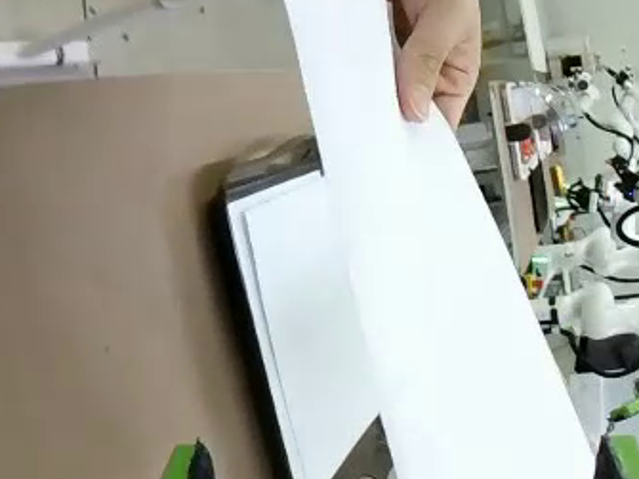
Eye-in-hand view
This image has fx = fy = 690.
Measure how much further back the point at (185, 14) is relative to the point at (182, 348). Write numbers in words.

One hundred sixty centimetres.

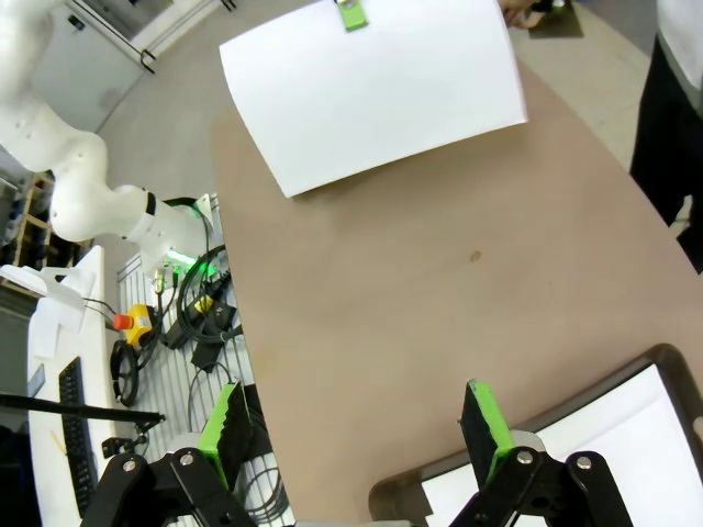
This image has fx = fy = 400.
Measure how much further back the point at (97, 86) is relative to the held sheet located at (374, 82). Write numbers in words.

Two hundred eighty-six centimetres.

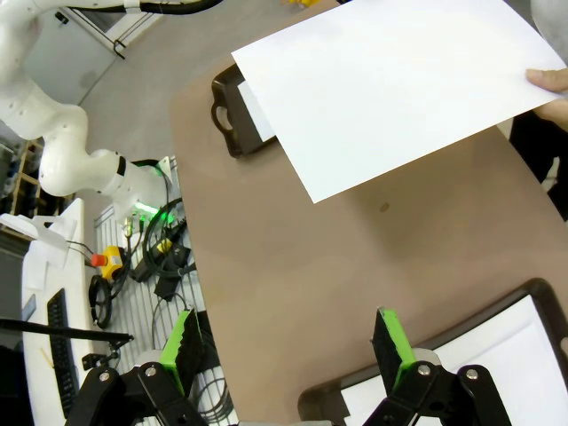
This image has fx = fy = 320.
Measure how much further back the point at (165, 35) is relative to the point at (249, 347). Write numbers in words.

Two hundred forty-four centimetres.

